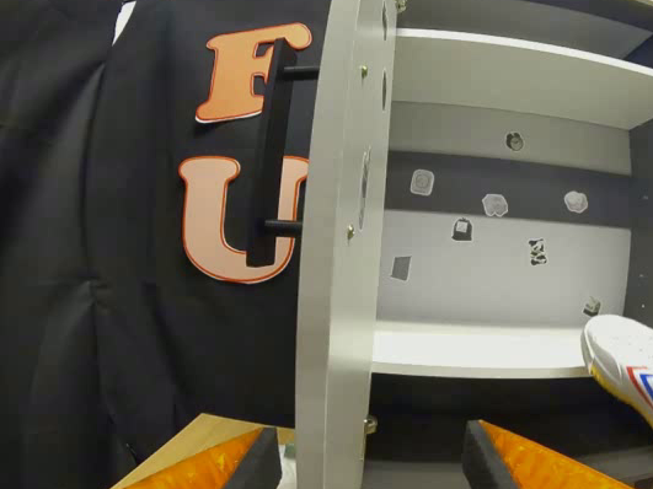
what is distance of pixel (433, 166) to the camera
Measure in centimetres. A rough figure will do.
Its depth is about 64 cm.

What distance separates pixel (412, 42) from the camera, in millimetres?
Pixel (412, 42) sits about 444 mm away.

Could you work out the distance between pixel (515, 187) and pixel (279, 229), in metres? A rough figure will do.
Approximately 0.55 m.

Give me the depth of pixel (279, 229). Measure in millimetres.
About 200 mm from the camera.

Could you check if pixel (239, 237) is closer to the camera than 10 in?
no

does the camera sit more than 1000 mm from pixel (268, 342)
no

